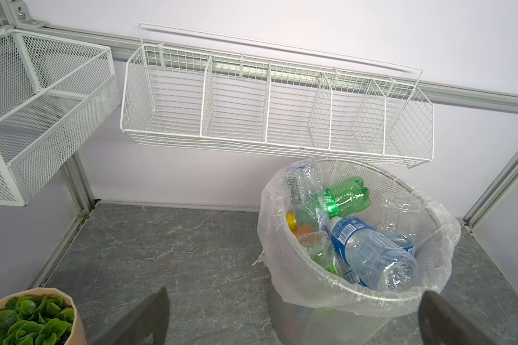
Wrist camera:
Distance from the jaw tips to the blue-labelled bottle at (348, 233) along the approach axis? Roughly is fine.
22 centimetres
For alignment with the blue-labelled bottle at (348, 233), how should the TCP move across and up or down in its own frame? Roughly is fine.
right: 9 centimetres, then down: 16 centimetres
